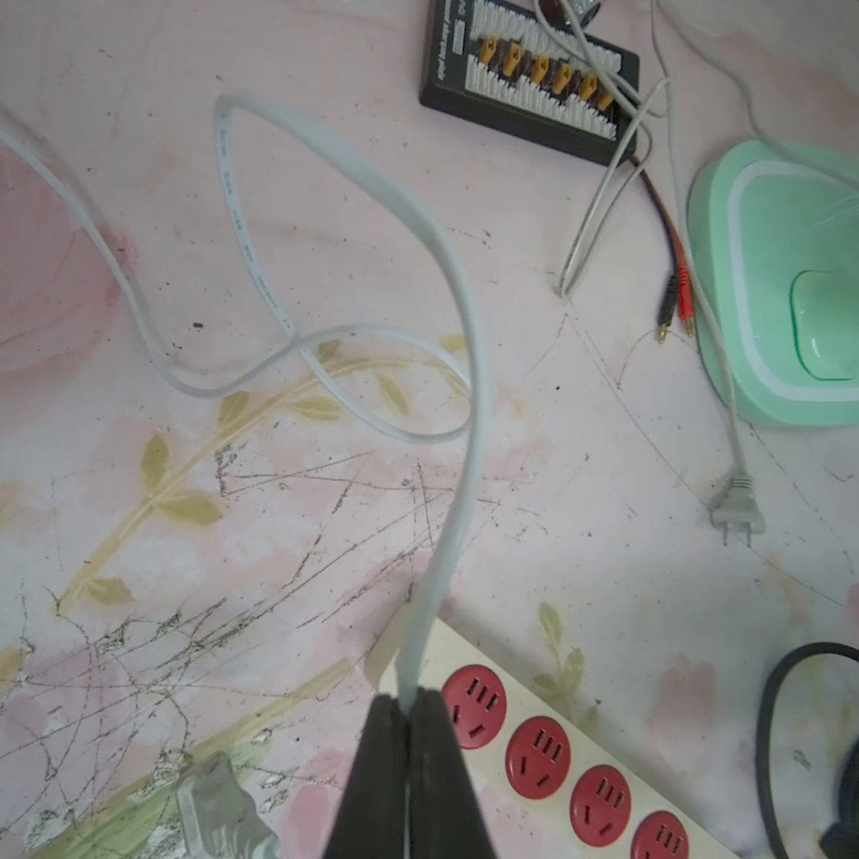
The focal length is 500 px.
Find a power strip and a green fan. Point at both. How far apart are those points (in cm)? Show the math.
Power strip: at (527, 749), depth ≈ 25.5 cm
Green fan: at (821, 306), depth ≈ 34.7 cm
Gap across the image ≈ 32.3 cm
Depth gap = 34.7 - 25.5 = 9.2 cm
Total distance = √(gap across the image² + depth gap²) = √(32.3² + 9.2²) = 33.6 cm
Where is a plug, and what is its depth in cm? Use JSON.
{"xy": [736, 515], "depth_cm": 32.9}
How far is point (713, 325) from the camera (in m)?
0.33
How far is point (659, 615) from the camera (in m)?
0.32
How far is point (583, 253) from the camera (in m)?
0.33
